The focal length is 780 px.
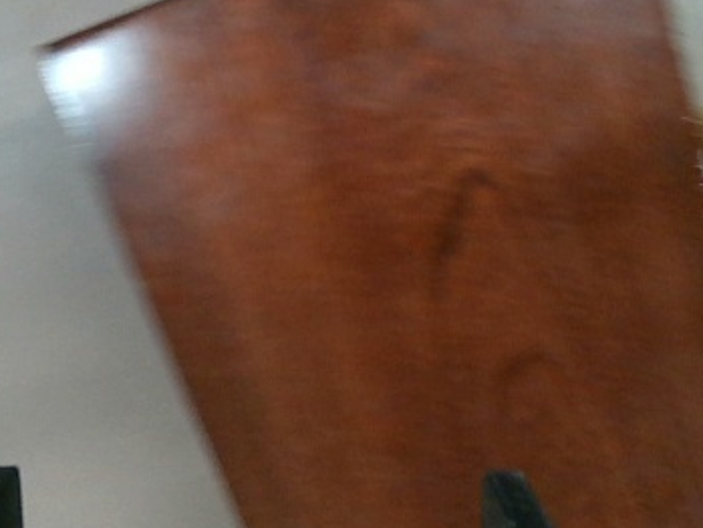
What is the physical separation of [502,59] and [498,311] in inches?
4.42

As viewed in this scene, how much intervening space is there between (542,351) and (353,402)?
3.56 inches

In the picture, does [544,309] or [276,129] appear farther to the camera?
[544,309]

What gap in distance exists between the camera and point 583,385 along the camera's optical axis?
0.374 metres

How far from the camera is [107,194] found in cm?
33.9

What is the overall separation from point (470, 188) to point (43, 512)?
465mm

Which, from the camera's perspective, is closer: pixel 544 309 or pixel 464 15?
pixel 464 15

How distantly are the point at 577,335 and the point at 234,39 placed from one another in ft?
0.667

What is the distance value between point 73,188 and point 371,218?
0.294m

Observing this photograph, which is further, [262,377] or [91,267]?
[91,267]

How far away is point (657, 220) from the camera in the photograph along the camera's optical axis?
0.354m

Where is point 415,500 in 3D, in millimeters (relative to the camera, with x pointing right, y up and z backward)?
(30, -114, -386)

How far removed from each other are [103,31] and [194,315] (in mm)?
132

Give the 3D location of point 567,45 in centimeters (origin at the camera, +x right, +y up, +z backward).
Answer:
(9.1, 9.3, -33.1)

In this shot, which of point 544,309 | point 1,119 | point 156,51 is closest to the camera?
point 156,51

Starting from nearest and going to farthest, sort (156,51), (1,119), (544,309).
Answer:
1. (156,51)
2. (544,309)
3. (1,119)

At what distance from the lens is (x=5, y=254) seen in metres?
0.561

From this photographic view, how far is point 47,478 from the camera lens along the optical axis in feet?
2.002

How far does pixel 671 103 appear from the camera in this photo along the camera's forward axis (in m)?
0.340

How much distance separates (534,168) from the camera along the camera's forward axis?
0.345 m

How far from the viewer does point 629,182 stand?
0.349 meters

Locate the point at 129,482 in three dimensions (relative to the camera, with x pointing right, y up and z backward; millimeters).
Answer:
(-175, -171, -614)

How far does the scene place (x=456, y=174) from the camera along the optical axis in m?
0.344
